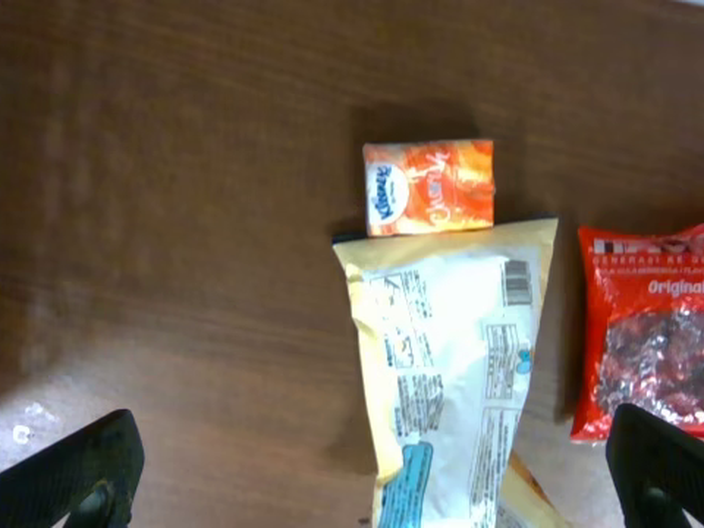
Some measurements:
Less than 0.2 m between the lens and the point at (602,125)?
=> No
How far is the point at (657,346) from me, looking through this camera?
=> 0.275 m
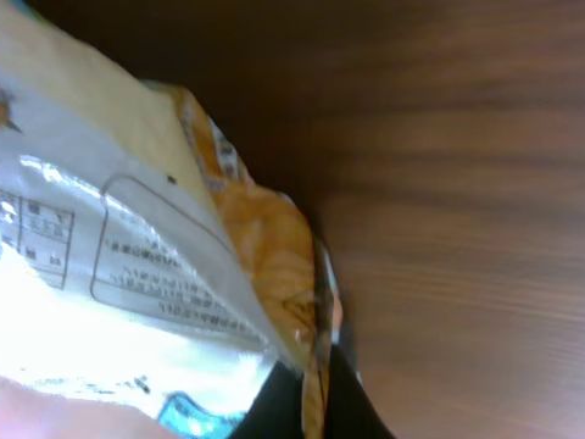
Less than 0.13 m between the lens and the point at (221,104)?
=> Yes
How far is the point at (311,190) from me, looking through this camera?
=> 0.099 m
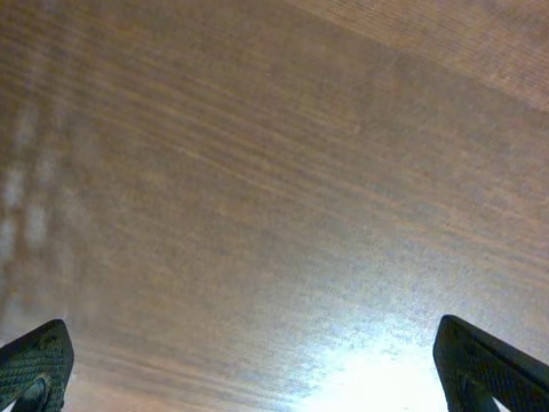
Less than 0.5 m between the lens and the point at (81,374)?
=> Yes
How far is the point at (373,105) from me, looking through this camera?
=> 0.226 m
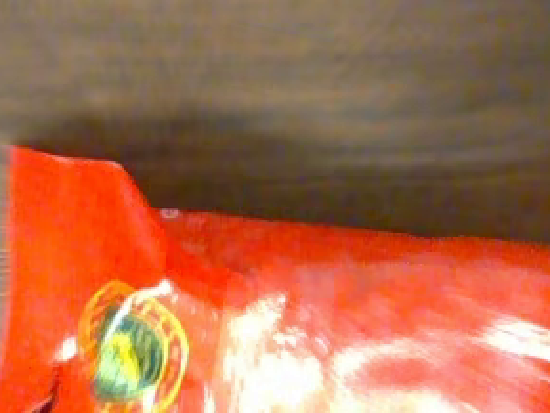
Less than 0.2 m between the lens and the point at (520,176)?
=> Yes
How far is the point at (319,356) from me, looking through this camera?
=> 0.131 m
